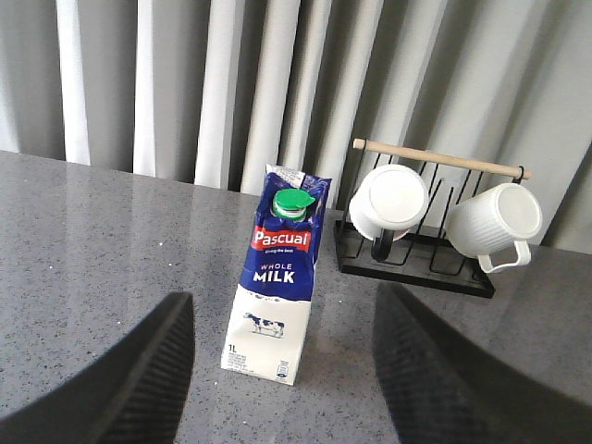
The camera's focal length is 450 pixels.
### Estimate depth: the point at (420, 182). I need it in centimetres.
57.9 centimetres

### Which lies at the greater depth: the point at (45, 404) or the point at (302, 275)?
the point at (302, 275)

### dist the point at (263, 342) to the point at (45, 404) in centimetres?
37.9 centimetres

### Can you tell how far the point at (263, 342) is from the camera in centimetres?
43.3 centimetres

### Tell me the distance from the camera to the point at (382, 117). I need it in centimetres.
75.6 centimetres

